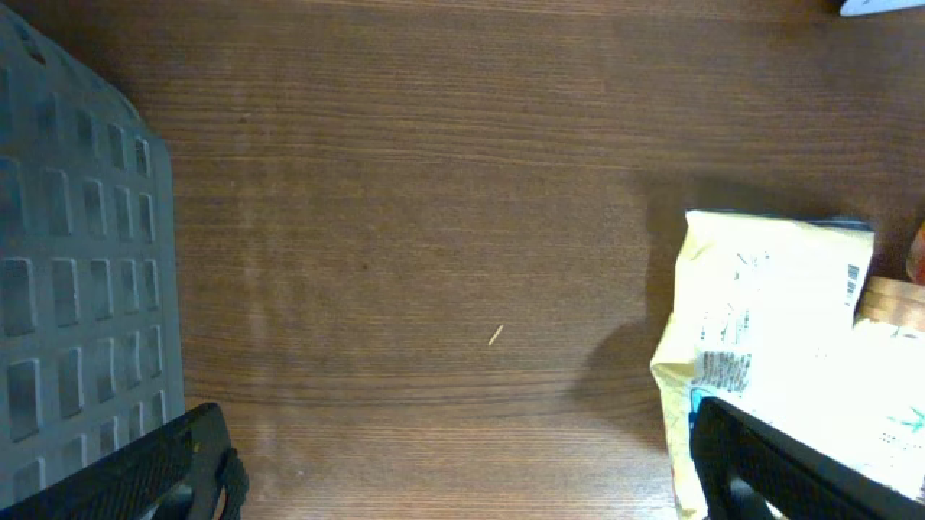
### I need to know whether the grey basket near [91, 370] is less than 0.5 meters from the hand's fingertips. Return a boolean.
true

